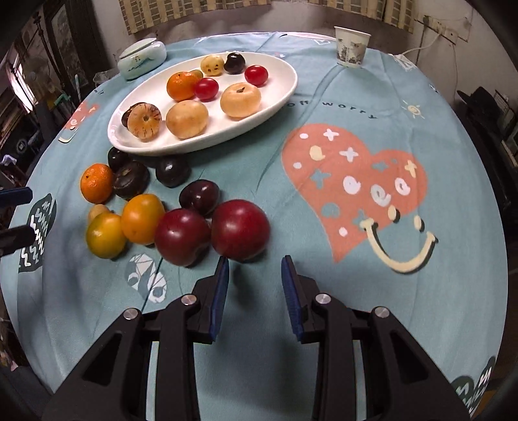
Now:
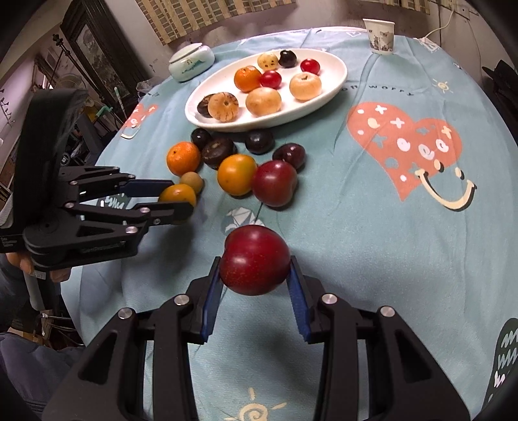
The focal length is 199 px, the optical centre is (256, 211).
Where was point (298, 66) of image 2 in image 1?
[243, 73]
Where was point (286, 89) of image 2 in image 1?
[218, 102]
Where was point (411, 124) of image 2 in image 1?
[366, 157]
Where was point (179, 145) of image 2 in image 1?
[93, 167]
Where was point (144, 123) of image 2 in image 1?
[82, 126]
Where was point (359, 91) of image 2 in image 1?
[308, 108]
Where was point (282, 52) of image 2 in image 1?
[230, 56]
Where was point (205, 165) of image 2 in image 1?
[116, 195]
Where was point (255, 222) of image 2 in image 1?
[156, 275]
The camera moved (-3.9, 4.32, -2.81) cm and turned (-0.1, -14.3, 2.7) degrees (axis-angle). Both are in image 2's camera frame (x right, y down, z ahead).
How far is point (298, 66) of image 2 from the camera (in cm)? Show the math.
Match in image 1: (243, 73)
Lens distortion: too large to triangulate
Estimated depth: about 28.3 cm
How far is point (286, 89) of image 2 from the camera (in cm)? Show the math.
Match in image 1: (218, 102)
Lens distortion: too large to triangulate
Estimated depth: about 25.6 cm
